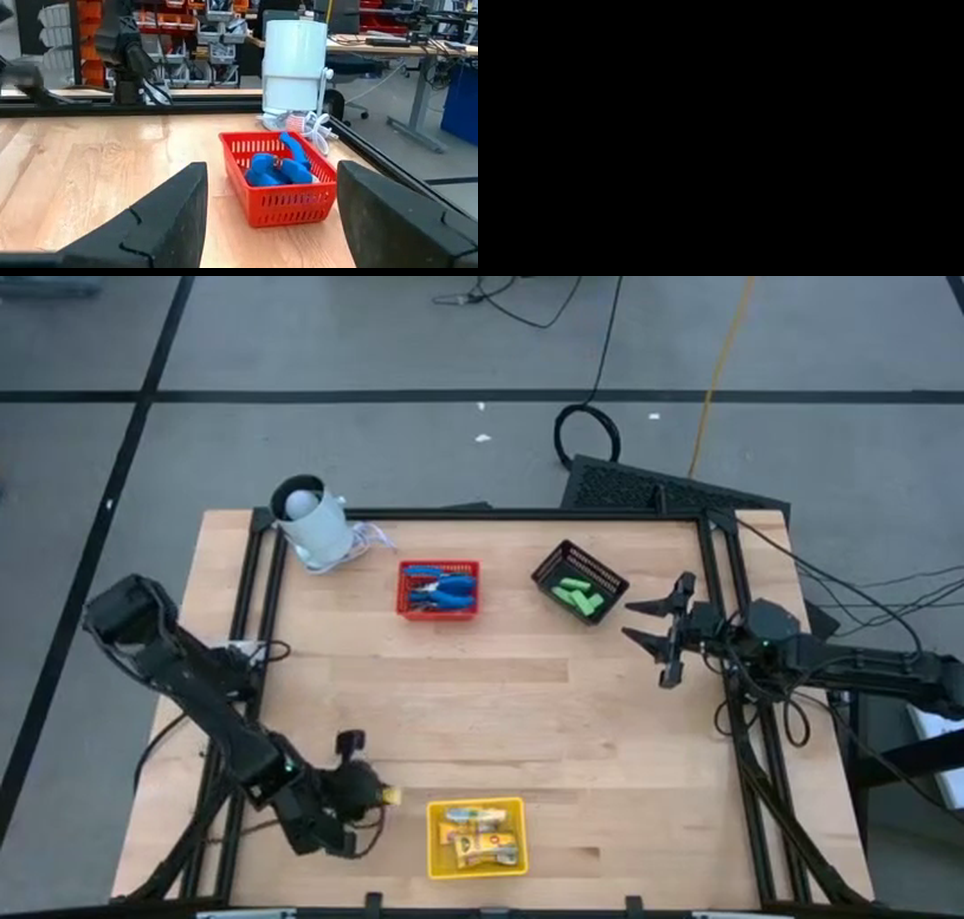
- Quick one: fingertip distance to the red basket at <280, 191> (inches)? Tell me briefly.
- The distance separating the red basket at <280, 191> from the fingertips is 11.7 in.
